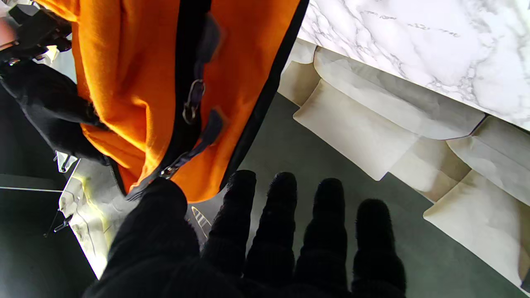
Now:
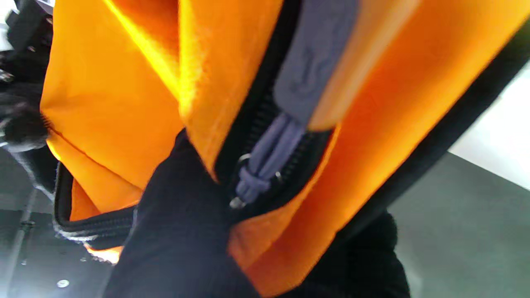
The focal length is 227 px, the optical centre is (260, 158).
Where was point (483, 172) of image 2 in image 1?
[336, 153]
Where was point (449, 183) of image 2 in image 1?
[315, 160]
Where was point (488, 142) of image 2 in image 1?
[342, 131]
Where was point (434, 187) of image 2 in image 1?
[306, 162]
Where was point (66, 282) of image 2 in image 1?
out of view
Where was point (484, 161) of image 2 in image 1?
[338, 145]
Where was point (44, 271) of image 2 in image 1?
out of view
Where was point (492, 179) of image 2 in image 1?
[340, 158]
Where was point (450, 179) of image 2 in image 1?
[316, 156]
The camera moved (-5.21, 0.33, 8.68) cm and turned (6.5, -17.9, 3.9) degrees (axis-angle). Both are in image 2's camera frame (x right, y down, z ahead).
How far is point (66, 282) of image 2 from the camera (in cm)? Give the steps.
Same point in image 1: out of view, so can't triangulate
Depth ~ 245.9 cm
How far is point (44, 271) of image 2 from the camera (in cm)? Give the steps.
Same point in image 1: out of view, so can't triangulate
Depth ~ 239.0 cm
